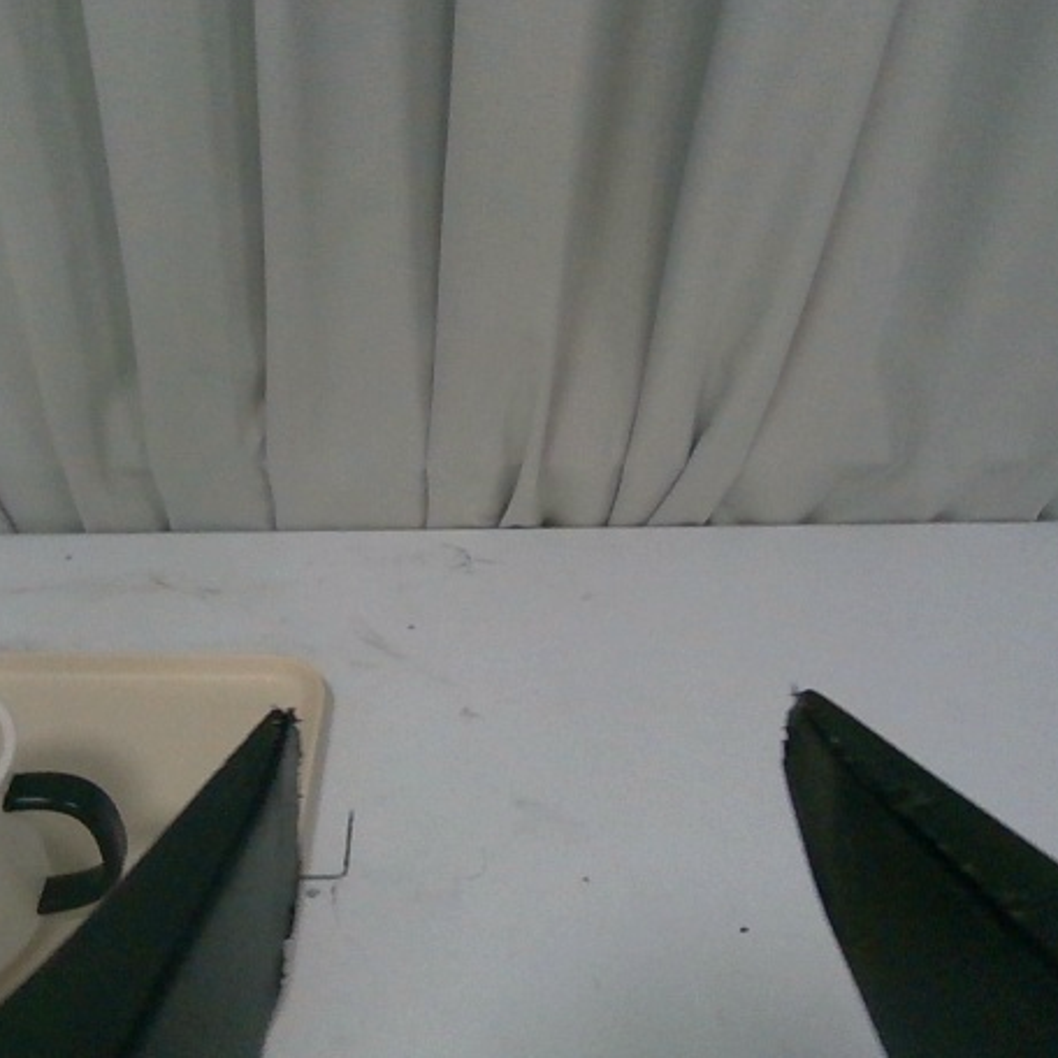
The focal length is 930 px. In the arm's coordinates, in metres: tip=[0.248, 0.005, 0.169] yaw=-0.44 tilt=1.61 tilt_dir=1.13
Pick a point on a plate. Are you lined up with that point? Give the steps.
Plate: at (205, 713)
Where the gripper would land if lowered vertically: below the image
Error right in the image ~ -0.128 m
Error up in the image ~ 0.300 m
Image right, in the arm's axes = (cos(yaw), sin(yaw)) = (cos(-0.44), sin(-0.44)) = (0.905, -0.426)
Image up, in the arm's axes = (-sin(yaw), cos(yaw)) = (0.426, 0.905)
Move = error right * image right + error up * image up = -0.128 * (0.905, -0.426) + 0.300 * (0.426, 0.905) = (0.012, 0.326) m
Goal = tip + move = (0.248, 0.005) + (0.012, 0.326) = (0.260, 0.331) m
Distance to move = sqrt(0.012**2 + 0.326**2) = 0.326 m
Lined up (within 0.02 m)? 0.326 >= 0.02, so no
